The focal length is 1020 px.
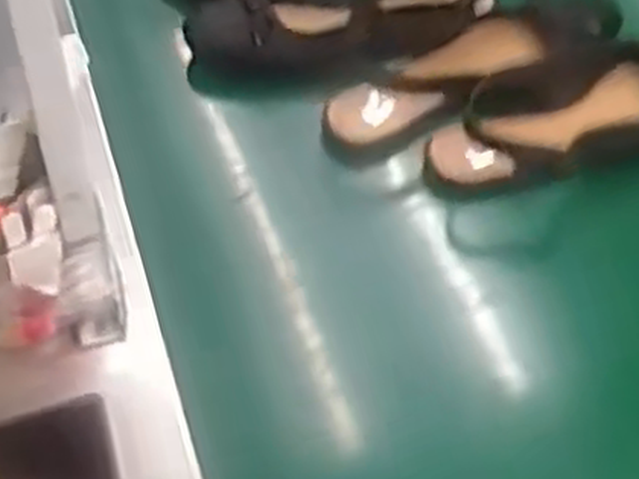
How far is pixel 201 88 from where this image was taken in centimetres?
84.2

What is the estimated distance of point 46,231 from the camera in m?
0.565

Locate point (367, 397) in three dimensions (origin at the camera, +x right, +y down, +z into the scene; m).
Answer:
(0.069, 0.225, 1.476)

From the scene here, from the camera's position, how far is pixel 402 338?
1.447 m

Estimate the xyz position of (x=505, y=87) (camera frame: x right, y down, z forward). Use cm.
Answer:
(14.4, -11.8, 77.6)

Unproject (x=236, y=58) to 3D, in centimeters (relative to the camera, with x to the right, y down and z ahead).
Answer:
(-6.7, -14.8, 81.8)

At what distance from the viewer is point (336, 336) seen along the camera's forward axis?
146.4cm

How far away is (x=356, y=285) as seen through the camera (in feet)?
4.676

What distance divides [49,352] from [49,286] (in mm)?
73

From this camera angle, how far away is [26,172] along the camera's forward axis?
0.585 meters

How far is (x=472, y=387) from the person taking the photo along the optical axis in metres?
1.443

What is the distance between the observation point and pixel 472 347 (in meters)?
1.431

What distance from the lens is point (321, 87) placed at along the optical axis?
81.9 cm
